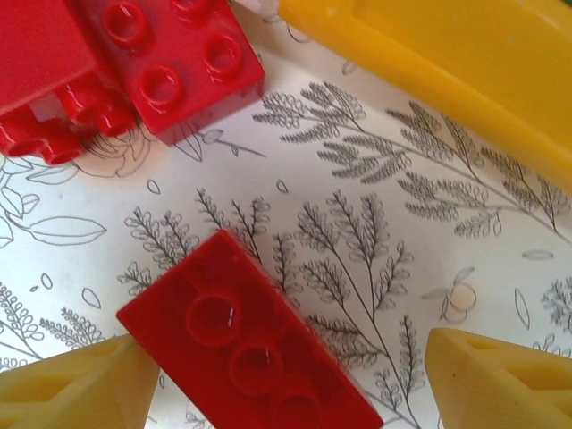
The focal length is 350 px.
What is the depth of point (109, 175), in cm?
10.0
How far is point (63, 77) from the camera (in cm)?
6.9
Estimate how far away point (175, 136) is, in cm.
9.5
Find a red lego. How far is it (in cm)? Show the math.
Location: (249, 357)
Endpoints: (200, 410), (305, 322)
Span in the image = sqrt((305 - 200)^2 + (410 - 322)^2) = 137 px
Real span: about 3.3 cm
Distance = focal length * real span / span in the image = 350 * 3.3 / 137 = 8.4 cm
